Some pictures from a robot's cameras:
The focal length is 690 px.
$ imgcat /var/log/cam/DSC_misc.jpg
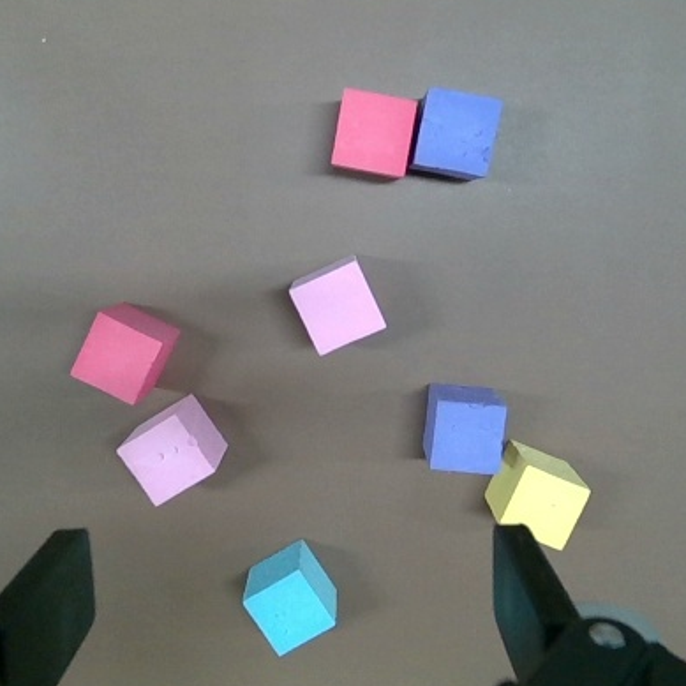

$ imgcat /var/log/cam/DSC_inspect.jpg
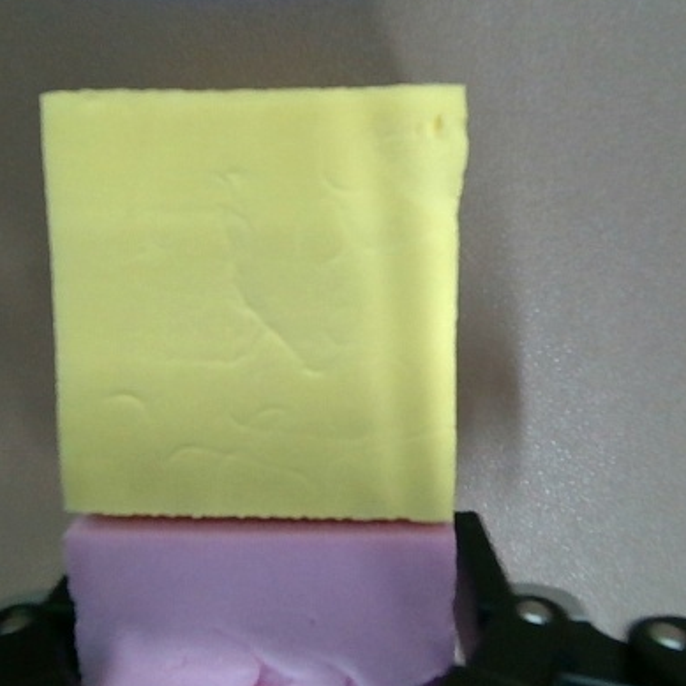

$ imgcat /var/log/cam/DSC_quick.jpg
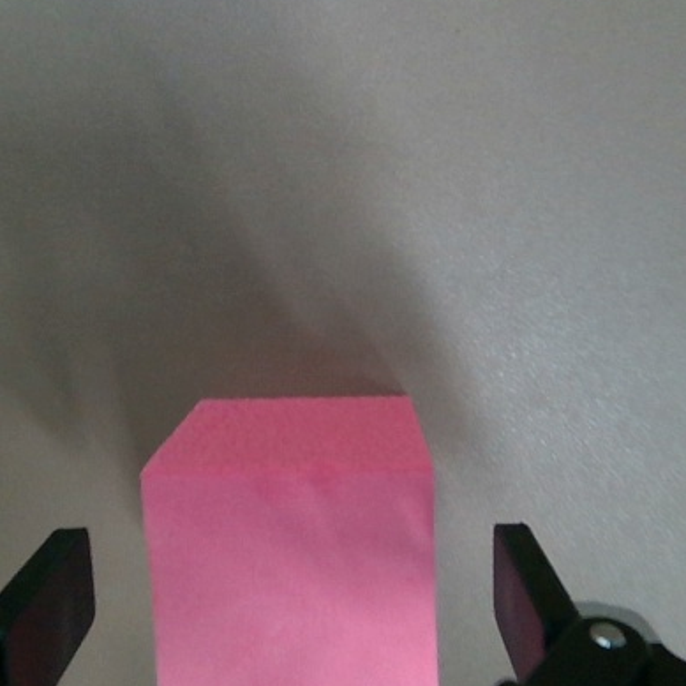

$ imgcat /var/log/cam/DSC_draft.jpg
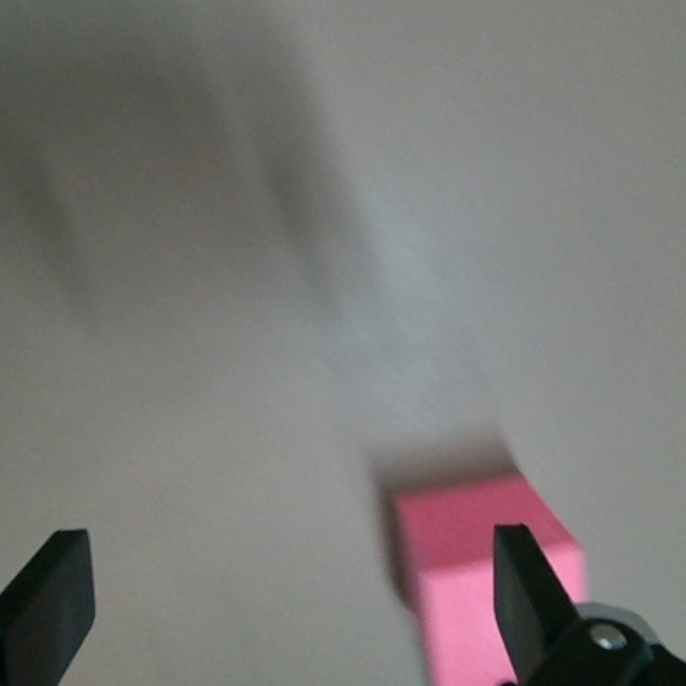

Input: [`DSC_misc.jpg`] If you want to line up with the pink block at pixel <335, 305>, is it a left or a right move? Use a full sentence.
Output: Relative to the end effector, the pink block at pixel <335, 305> falls on the right.
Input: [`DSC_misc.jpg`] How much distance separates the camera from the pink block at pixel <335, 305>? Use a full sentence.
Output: The distance between the camera and the pink block at pixel <335, 305> comes out to 54.6cm.
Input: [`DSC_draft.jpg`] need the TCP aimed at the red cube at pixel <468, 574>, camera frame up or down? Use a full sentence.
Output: For pointing at the red cube at pixel <468, 574>, the required shift in the wrist image is down.
